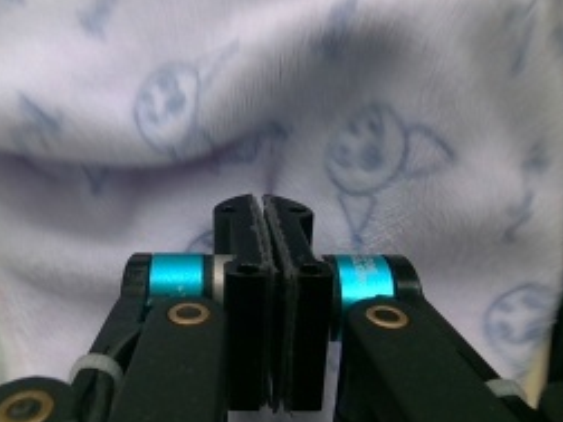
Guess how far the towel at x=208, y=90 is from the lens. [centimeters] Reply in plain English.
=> The distance between the lens and the towel at x=208, y=90 is 11.4 cm.
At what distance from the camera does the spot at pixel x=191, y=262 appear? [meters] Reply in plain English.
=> The camera is separated from the spot at pixel x=191, y=262 by 0.084 m.
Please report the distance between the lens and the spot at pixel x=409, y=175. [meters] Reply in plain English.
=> The estimated depth of the spot at pixel x=409, y=175 from the camera is 0.121 m.
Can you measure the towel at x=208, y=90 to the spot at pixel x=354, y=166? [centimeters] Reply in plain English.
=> The spot at pixel x=354, y=166 lies at a distance from the towel at x=208, y=90 of about 4.0 cm.
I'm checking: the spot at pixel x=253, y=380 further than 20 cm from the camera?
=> No.
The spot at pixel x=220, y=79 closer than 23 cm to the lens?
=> Yes.
